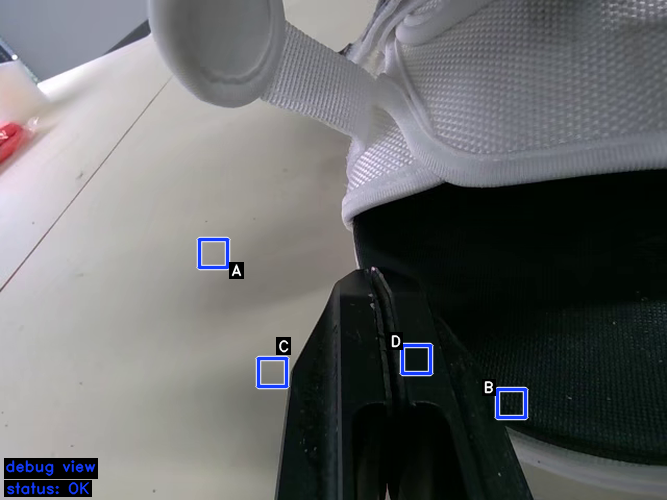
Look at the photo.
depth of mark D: 0.061 meters
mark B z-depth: 0.076 meters
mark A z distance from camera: 0.158 meters
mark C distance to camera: 0.112 meters
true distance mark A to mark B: 0.118 meters
